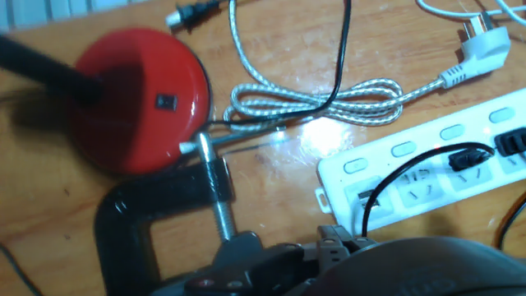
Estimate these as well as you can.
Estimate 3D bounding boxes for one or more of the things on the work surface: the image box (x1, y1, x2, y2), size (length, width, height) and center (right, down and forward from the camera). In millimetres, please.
- white power plug: [440, 13, 510, 89], [62, 49, 34], [178, -84, 327] mm

